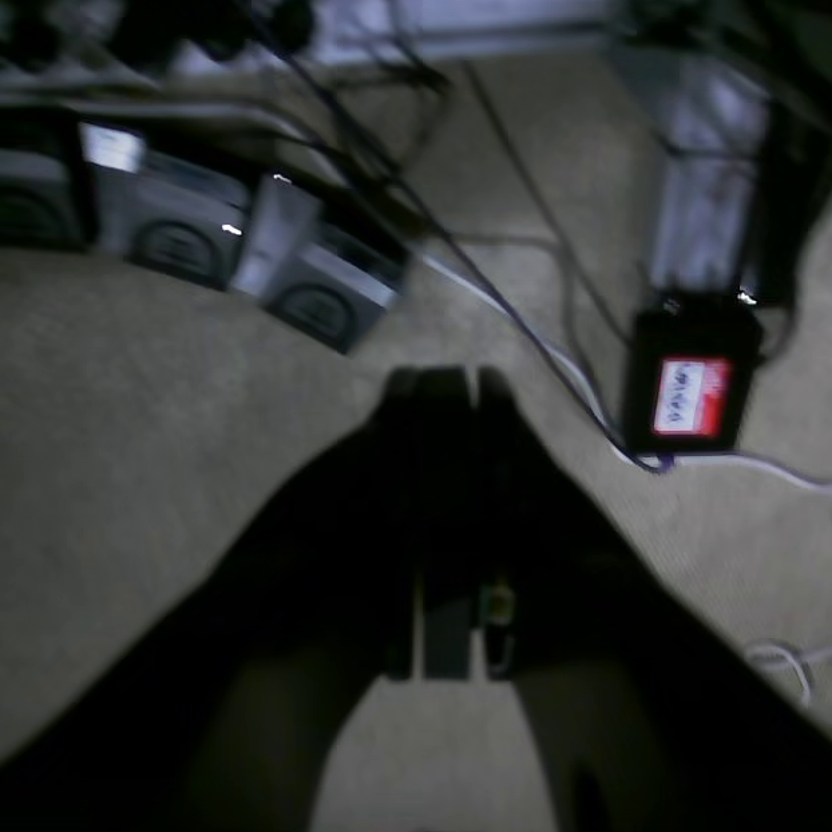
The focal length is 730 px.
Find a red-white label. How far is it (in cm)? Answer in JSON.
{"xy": [692, 388], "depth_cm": 60.5}
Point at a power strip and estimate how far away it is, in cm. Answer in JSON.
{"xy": [8, 52], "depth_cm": 45.9}
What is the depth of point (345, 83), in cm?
53.5
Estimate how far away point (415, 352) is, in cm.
67.5
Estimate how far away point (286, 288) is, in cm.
59.9
